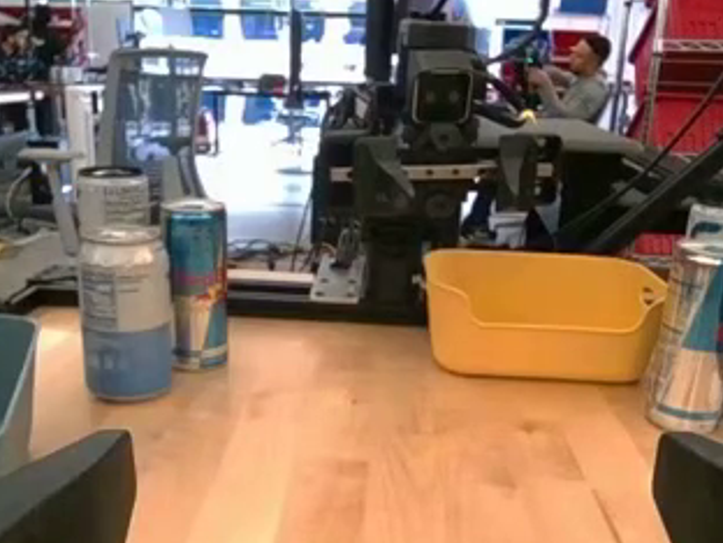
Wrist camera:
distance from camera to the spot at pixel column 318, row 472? The distance between the lens and the spot at pixel column 318, row 472 is 46.0 centimetres.
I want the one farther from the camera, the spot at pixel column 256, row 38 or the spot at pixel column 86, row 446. When the spot at pixel column 256, row 38 and the spot at pixel column 86, row 446 are compared by camera distance, the farther is the spot at pixel column 256, row 38.
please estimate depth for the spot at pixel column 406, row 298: From where the picture was taken, the spot at pixel column 406, row 298 is about 75.8 centimetres away.
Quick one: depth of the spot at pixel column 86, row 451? The image puts the spot at pixel column 86, row 451 at a depth of 9.3 centimetres.
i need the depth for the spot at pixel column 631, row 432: The spot at pixel column 631, row 432 has a depth from the camera of 53.2 centimetres.
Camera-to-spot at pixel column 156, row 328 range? From the viewpoint of this photo, the spot at pixel column 156, row 328 is 56.0 centimetres away.
